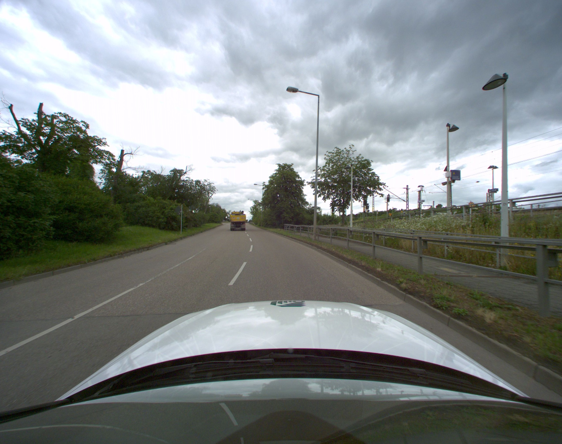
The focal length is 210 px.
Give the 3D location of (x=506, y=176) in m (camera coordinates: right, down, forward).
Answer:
(6.86, -1.35, 6.50)

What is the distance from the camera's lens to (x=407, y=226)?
12.2 meters

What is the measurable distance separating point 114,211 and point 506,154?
17.9 m

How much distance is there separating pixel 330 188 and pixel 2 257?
20.7m

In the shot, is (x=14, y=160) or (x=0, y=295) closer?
(x=0, y=295)

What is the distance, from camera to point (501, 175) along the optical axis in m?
6.50

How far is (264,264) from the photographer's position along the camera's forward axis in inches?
307

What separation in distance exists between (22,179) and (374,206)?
160ft

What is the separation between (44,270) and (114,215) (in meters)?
6.90

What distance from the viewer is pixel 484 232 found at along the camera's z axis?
24.6ft

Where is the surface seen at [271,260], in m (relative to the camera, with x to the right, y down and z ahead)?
(-0.55, 1.58, 8.47)

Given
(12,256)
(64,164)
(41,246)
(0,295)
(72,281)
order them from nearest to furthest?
(0,295) → (72,281) → (12,256) → (41,246) → (64,164)

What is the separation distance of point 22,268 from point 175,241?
38.0 feet

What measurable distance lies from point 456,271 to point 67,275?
38.5 ft

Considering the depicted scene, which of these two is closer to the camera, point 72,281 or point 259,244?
point 72,281

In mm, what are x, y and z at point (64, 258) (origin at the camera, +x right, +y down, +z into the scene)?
(-7995, 1357, 7618)

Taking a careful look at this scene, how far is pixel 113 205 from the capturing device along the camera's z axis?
1286cm

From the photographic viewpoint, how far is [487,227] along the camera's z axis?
789 cm

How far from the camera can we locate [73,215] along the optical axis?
10135mm

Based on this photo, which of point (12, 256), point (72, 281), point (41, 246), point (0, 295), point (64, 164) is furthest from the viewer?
point (64, 164)

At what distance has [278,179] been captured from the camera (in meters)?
33.5

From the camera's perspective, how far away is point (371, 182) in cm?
1959

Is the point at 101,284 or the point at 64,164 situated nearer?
the point at 101,284
